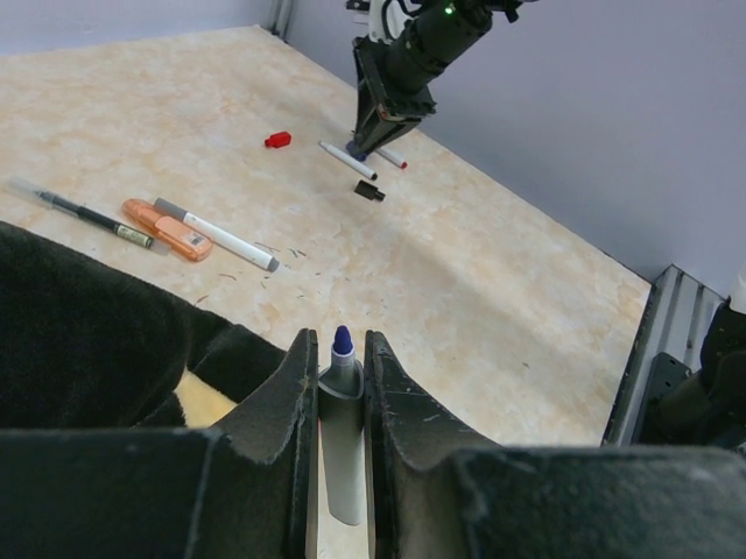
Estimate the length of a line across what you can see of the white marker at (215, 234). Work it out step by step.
Physical span ≈ 12.1 cm
Opposite edges: (155, 202), (277, 267)
Span in pixels = √((277 − 155)² + (267 − 202)²) = 138 px
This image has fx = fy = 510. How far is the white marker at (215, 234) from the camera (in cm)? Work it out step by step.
Distance = focal length × physical span ÷ span in pixels = 510 × 12.1 ÷ 138 = 44.7 cm
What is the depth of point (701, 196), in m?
0.636
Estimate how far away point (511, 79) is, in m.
0.707
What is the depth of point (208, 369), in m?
0.308
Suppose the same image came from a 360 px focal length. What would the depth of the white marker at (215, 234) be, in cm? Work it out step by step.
Distance = focal length × physical span ÷ span in pixels = 360 × 12.1 ÷ 138 = 31.6 cm
